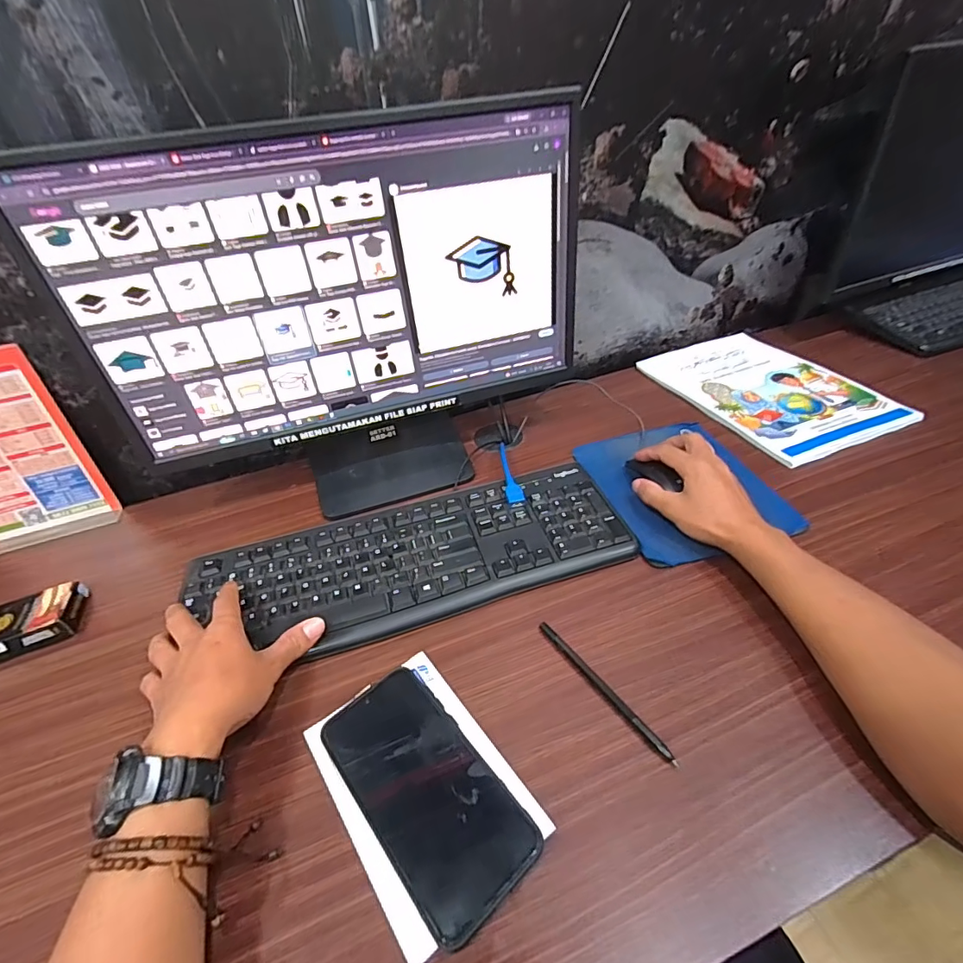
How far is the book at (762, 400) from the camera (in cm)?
68.5
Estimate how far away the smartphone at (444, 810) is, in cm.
33.1
